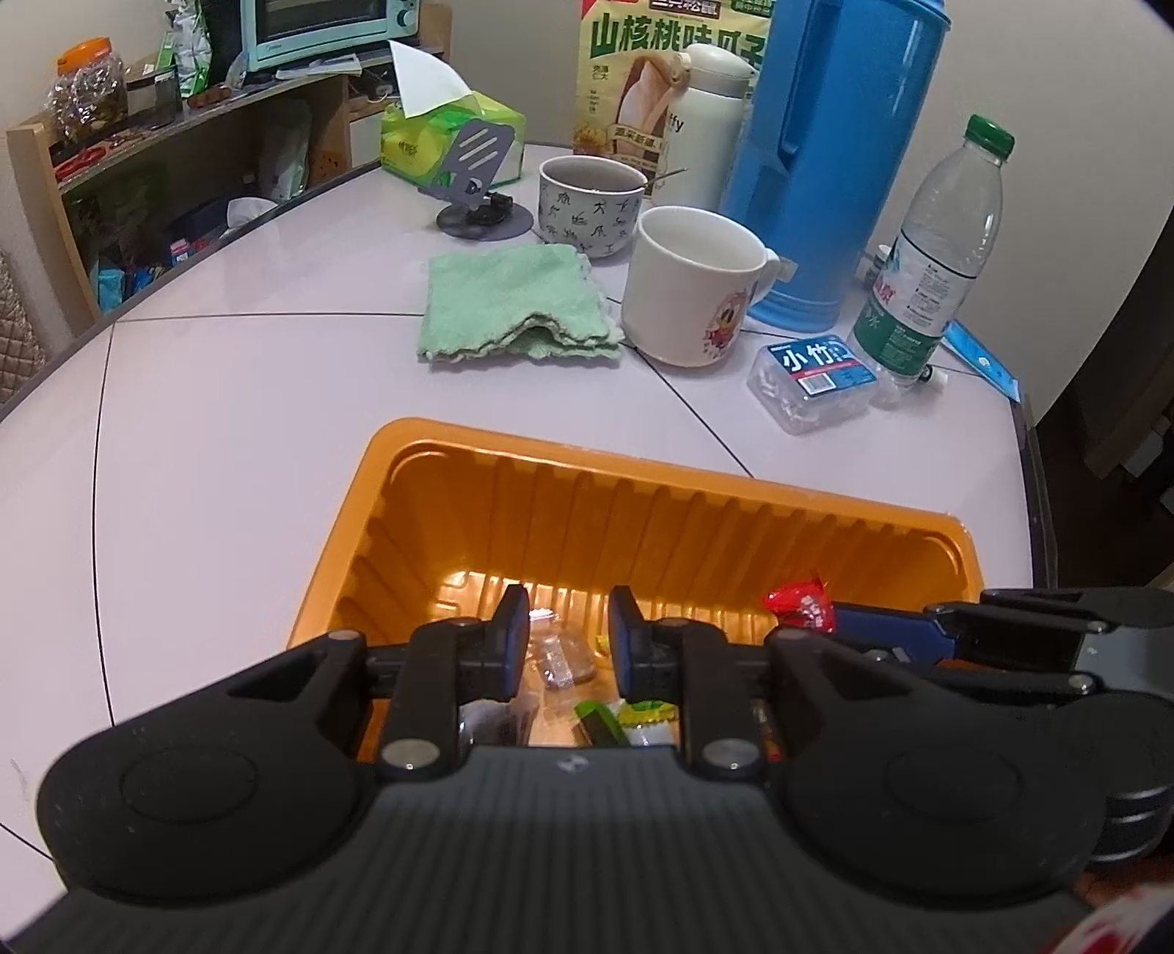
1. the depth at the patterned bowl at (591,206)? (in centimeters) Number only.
38.1
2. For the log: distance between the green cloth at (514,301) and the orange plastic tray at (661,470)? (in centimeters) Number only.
17.9
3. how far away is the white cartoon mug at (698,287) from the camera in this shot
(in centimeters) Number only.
29.8
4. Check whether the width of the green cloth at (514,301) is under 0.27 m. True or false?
True.
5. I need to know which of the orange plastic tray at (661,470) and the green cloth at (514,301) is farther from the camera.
green cloth
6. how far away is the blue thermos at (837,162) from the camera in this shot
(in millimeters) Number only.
304
